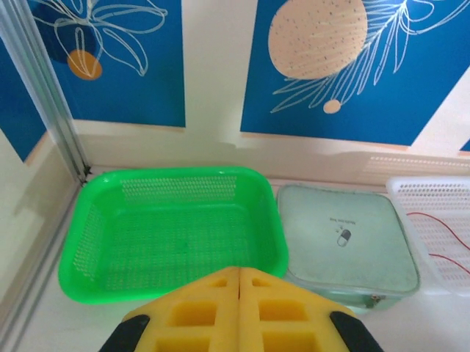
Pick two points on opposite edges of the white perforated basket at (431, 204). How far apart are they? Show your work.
Actual span ≈ 25.2 cm
Edge pixels: (428, 177), (428, 292)
Span in the image = 292 − 177 = 115 px
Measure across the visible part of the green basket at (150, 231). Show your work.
Actual span ≈ 37.3 cm
Edge pixels: (66, 241), (279, 220)
Span in the image = √((279 − 66)² + (241 − 220)²) = 214 px
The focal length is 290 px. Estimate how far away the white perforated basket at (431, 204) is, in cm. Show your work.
Depth = focal length × actual span ÷ span in the image = 290 × 25.2 ÷ 115 = 63.5 cm
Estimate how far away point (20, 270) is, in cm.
54.6
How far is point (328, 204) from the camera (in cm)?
59.5
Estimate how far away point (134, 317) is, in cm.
6.3
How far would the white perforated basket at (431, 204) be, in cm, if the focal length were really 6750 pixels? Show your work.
Depth = focal length × actual span ÷ span in the image = 6750 × 25.2 ÷ 115 = 1479.1 cm
